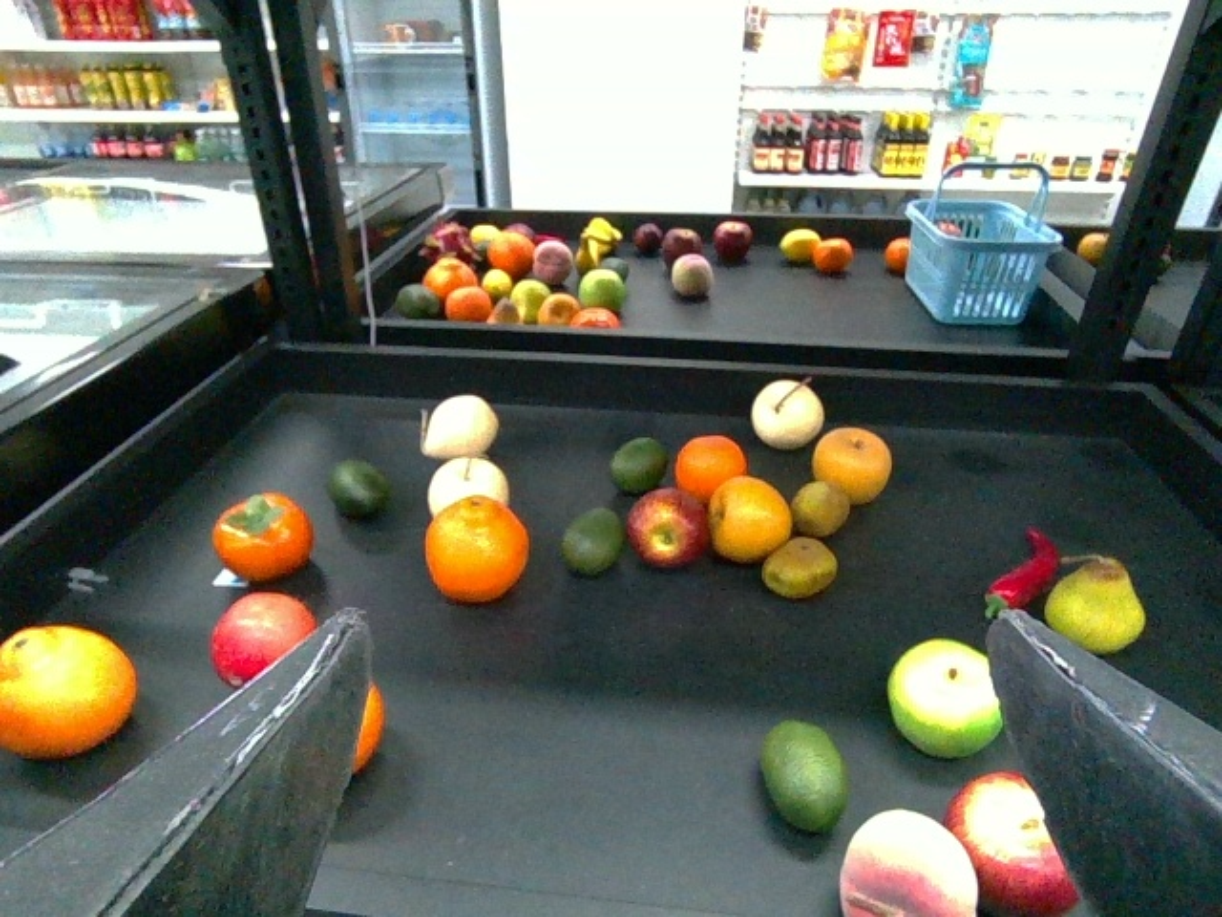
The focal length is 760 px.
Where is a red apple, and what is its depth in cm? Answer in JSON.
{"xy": [667, 526], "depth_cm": 75.8}
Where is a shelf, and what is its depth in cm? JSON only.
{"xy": [575, 767], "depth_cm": 58.0}
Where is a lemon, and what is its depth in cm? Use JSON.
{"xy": [749, 518], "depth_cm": 75.3}
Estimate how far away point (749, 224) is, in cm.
173.4
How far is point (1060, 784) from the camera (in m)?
0.09
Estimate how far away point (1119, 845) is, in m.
0.08
